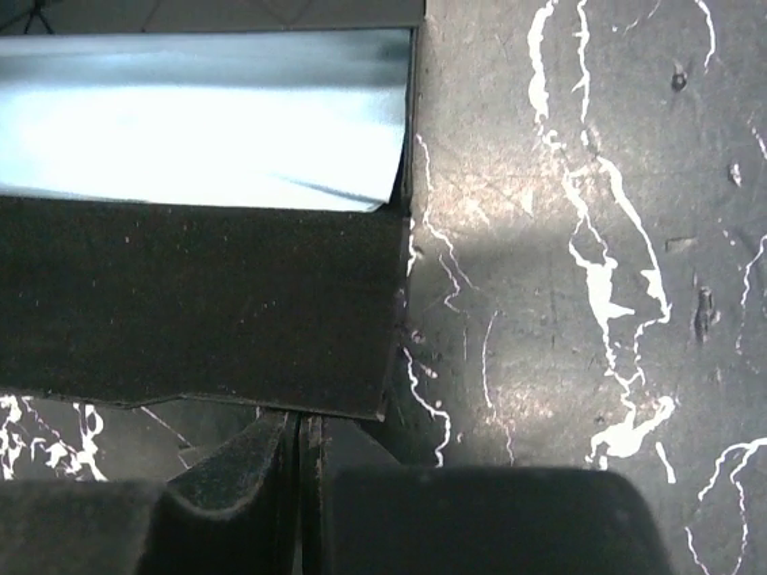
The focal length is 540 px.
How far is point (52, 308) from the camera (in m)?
0.157
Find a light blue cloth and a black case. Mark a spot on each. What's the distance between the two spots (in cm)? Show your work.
Light blue cloth: pixel (268, 121), depth ≈ 14.5 cm
Black case: pixel (96, 301), depth ≈ 15.5 cm
Difference in the image plane ≈ 7.1 cm
Depth difference = 15.5 - 14.5 = 1.0 cm
Total distance = √(difference in the image plane² + depth difference²) = √(7.1² + 1.0²) = 7.2 cm
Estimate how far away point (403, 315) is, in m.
0.146
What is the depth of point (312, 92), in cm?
14.2
